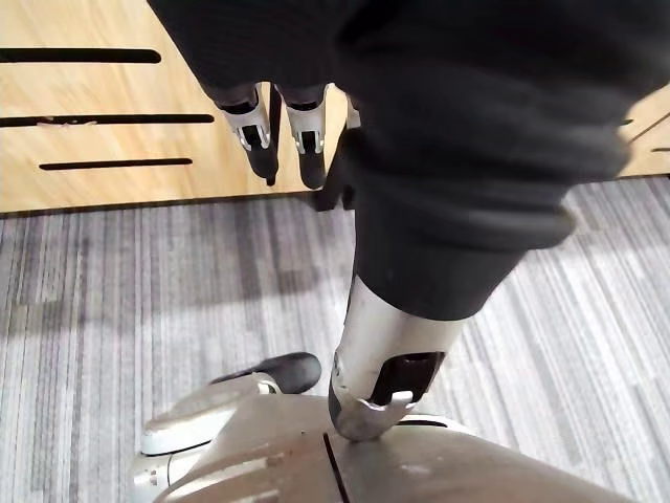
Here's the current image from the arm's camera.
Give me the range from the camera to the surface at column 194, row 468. ~0.120 m
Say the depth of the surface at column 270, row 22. ~0.064 m
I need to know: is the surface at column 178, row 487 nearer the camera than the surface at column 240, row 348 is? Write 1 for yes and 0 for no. 1
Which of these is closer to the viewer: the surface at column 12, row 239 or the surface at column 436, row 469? the surface at column 436, row 469
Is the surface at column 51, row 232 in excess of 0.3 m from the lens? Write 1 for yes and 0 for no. 1
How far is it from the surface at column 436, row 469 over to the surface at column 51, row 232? ~0.790 m
